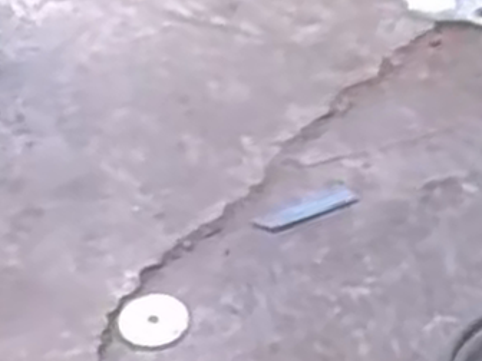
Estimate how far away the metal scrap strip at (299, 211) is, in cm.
126.9
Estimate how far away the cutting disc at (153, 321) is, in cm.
113.7
